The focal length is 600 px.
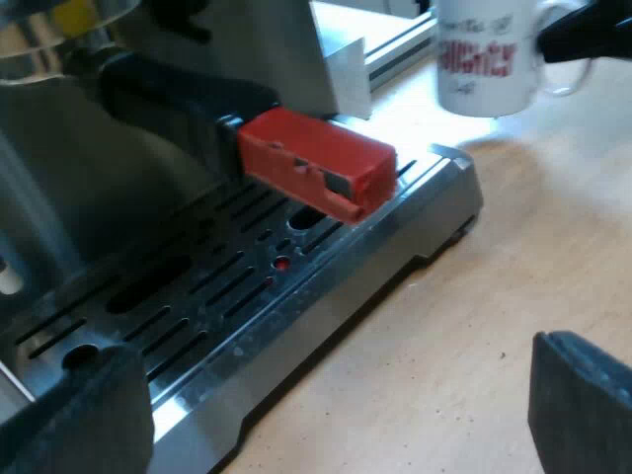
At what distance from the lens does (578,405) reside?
0.099m

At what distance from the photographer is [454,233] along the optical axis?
16.46 inches

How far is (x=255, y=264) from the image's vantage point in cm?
35.2

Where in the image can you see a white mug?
(484,59)

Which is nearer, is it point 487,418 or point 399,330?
point 487,418

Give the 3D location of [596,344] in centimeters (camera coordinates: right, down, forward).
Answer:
(15.4, 5.2, 34.1)

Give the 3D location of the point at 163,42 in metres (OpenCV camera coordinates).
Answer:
(-0.087, -0.113, 0.326)

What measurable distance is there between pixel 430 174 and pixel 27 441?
337 millimetres

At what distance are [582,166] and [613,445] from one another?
16.82 inches

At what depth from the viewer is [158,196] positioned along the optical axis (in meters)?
0.385

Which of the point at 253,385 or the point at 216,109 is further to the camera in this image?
the point at 253,385

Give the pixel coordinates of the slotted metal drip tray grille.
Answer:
[188,296]

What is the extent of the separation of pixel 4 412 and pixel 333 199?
8.89 inches

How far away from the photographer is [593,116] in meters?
0.527

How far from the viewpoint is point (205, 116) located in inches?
7.09

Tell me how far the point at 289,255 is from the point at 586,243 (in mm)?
203

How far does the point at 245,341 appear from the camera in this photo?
1.011 ft

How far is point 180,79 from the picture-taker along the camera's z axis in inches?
7.77

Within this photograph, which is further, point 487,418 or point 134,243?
point 134,243
